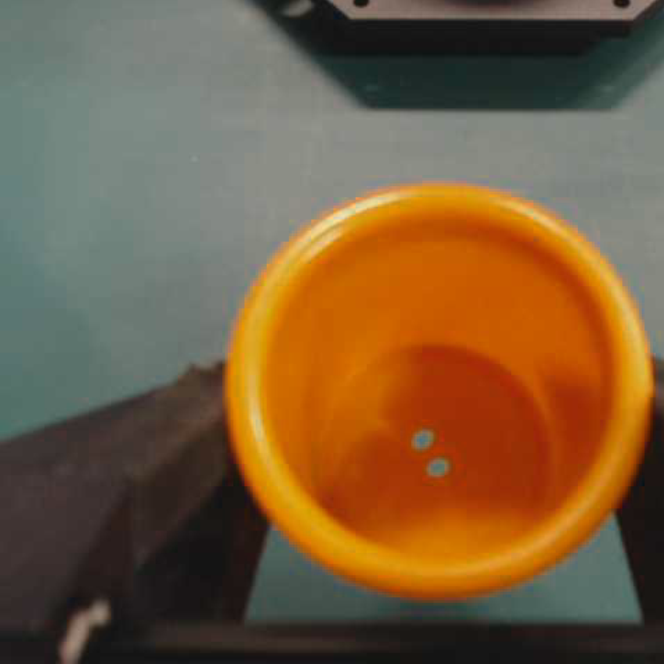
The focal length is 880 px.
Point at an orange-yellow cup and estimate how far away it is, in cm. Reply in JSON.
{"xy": [439, 364], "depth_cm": 15.6}
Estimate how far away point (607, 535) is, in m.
0.198
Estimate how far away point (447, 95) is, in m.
0.252
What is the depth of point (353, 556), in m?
0.104
